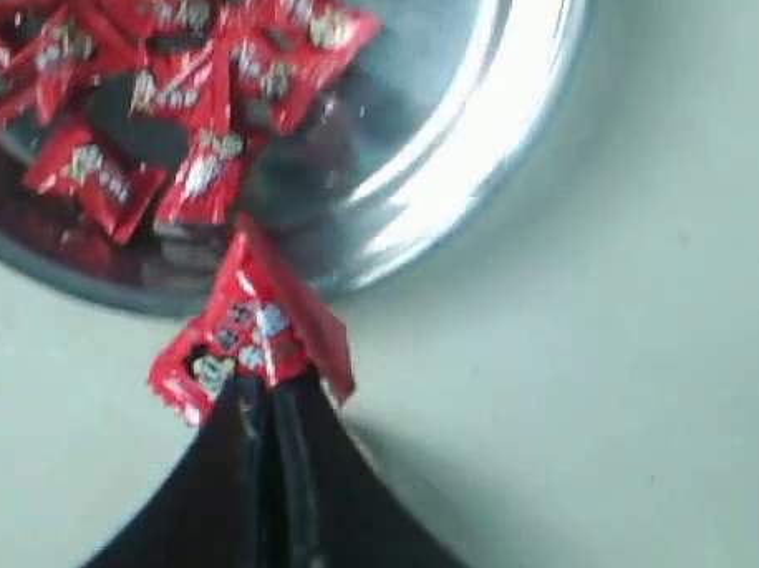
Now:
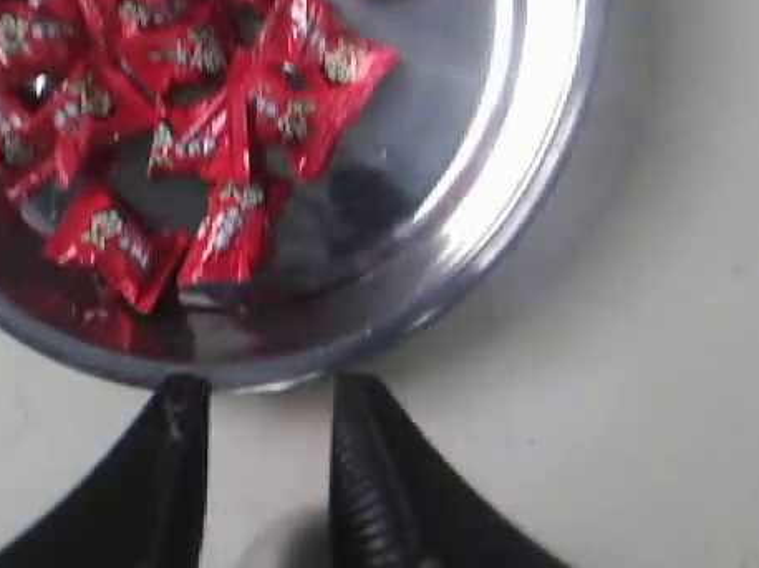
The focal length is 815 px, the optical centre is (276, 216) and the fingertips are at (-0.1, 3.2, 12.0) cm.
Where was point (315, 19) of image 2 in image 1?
out of view
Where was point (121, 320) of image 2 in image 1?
[98, 247]
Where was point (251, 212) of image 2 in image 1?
[229, 161]
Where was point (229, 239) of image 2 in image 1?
[207, 184]
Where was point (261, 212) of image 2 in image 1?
[238, 161]
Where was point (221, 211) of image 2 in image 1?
[200, 158]
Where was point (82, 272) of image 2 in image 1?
[59, 200]
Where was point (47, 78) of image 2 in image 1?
[28, 17]
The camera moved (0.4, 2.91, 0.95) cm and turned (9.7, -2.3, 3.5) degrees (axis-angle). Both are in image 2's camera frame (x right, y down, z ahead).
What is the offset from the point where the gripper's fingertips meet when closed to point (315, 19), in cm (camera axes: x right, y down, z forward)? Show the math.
Same point in image 1: out of view, so can't triangulate
Depth ≈ 25.3 cm
Right of the camera = (x - centre x) · depth / focal length = (315 - 276) · 25.3 / 815 = 1.2 cm
Down from the camera = (y - centre y) · depth / focal length = (19 - 216) · 25.3 / 815 = -6.1 cm
From the fingertips = (right, down, depth) - fingertips = (1.2, -6.1, 25.3) - (-0.1, 3.2, 12.0) = (1.3, -9.3, 13.3) cm
Between the fingers? no
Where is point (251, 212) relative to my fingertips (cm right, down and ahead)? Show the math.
Same point in image 1: (229, 161)
Lens distortion: small
With the camera's turn undone = (229, 161) rotated by (-9.7, 2.3, -3.5) degrees = (263, 301)
Parallax in y = 301 - 212 = 89 px
Pixels from centre = 301 - 216 = 85 px
Depth = (focal length · move down - pixels from centre · move ahead) / parallax = (815 · 2.91 - 85 · 0.95) / 89 = (2371.65 - 80.75) / 89 = 2290.9 / 89 = 25.7 cm
Right of the camera = (x - centre x) · depth / focal length = (251 - 276) · 25.7 / 815 = -0.8 cm
Down from the camera = (y - centre y) · depth / focal length = (212 - 216) · 25.7 / 815 = -0.1 cm
From the fingertips = (right, down, depth) - fingertips = (-0.8, -0.1, 25.7) - (-0.1, 3.2, 12.0) = (-0.7, -3.3, 13.7) cm
Between the fingers? no
